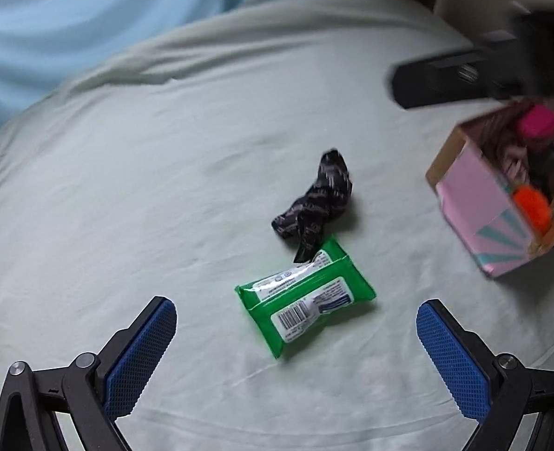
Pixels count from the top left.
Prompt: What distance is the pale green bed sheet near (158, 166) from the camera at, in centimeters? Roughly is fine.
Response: 33 centimeters.

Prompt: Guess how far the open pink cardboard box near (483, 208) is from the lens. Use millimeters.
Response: 240 millimeters.

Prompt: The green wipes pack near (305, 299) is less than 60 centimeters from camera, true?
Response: Yes.

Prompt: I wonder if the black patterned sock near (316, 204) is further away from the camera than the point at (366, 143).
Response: No.

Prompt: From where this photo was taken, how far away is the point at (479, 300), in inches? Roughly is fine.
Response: 10 inches.

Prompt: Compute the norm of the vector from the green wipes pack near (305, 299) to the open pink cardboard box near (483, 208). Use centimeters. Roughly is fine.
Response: 21 centimeters.

